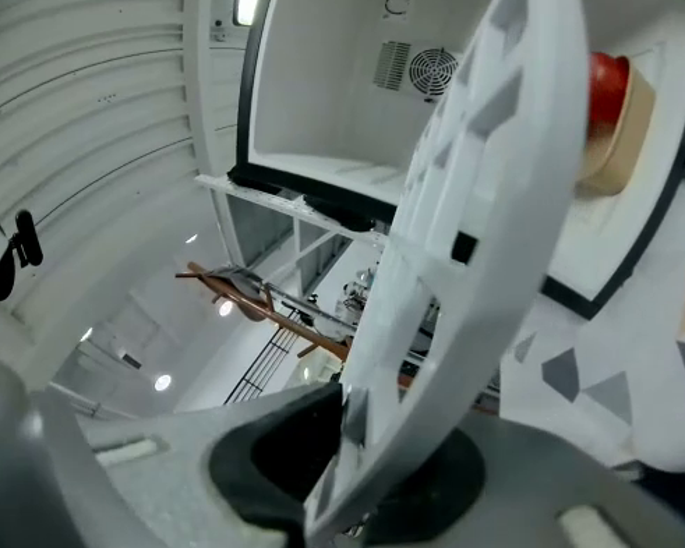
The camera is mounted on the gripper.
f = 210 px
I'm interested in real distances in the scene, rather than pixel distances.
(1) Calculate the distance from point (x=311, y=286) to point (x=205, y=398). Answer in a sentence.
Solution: They're about 17.4 ft apart.
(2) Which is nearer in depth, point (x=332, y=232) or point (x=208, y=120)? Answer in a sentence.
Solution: The closer one is point (x=332, y=232).
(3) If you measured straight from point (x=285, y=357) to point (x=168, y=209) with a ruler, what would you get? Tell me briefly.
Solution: Close to 17.5 ft.
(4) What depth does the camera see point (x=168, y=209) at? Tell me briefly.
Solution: Around 5.1 ft.
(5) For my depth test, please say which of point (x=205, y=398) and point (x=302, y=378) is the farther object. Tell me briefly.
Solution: Farther: point (x=302, y=378)
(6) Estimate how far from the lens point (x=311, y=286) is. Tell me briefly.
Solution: About 4.0 ft.
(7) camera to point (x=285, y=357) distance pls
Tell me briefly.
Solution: Roughly 19.4 ft.
